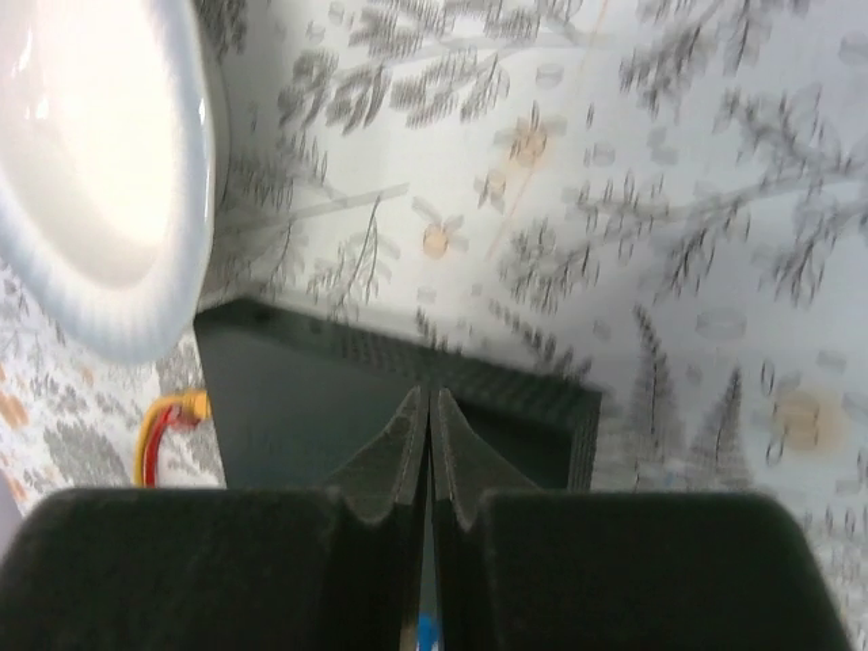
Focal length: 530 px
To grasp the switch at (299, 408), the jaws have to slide left.
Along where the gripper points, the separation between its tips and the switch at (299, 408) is 2.2 cm.
